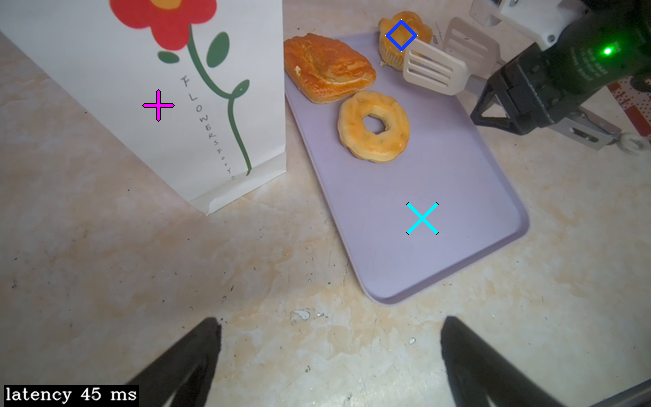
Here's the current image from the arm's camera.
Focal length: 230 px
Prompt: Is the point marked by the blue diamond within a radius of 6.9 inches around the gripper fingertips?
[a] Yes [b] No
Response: [b] No

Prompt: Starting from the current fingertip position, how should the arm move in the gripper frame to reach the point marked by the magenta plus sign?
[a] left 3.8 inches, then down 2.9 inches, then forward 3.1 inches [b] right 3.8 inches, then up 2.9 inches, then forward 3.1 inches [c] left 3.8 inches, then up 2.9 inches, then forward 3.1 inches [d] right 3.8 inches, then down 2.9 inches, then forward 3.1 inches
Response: [c] left 3.8 inches, then up 2.9 inches, then forward 3.1 inches

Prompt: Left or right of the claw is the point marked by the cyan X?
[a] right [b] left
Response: [a] right

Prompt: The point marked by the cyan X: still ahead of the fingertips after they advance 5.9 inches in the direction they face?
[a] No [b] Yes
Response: [b] Yes

